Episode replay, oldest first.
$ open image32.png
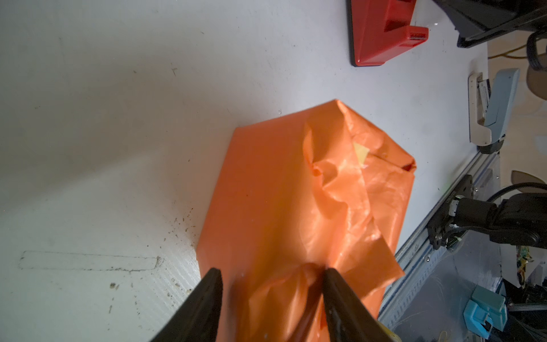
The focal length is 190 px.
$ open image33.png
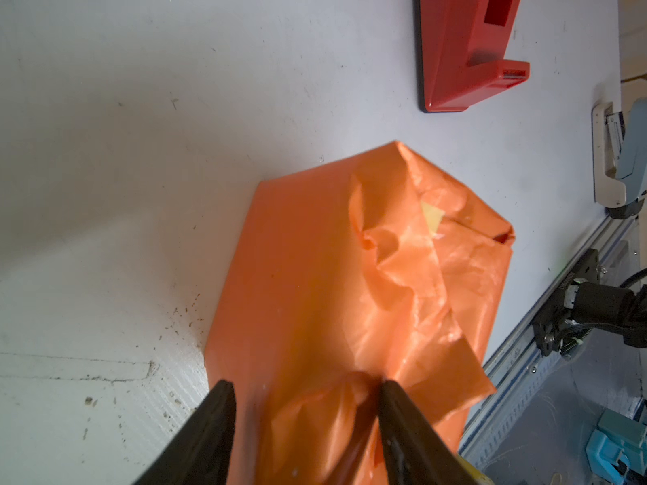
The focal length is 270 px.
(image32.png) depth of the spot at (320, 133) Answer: approx. 82 mm
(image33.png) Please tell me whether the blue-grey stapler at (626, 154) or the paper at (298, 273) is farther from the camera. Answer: the blue-grey stapler
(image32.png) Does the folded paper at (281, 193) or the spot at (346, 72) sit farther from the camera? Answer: the spot at (346, 72)
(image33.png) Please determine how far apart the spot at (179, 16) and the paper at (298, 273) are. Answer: approx. 171 mm
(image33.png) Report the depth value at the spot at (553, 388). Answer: approx. 486 mm
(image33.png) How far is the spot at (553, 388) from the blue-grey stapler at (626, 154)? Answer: approx. 367 mm
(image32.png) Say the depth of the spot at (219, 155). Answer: approx. 189 mm
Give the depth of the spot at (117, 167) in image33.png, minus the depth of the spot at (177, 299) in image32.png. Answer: -34 mm
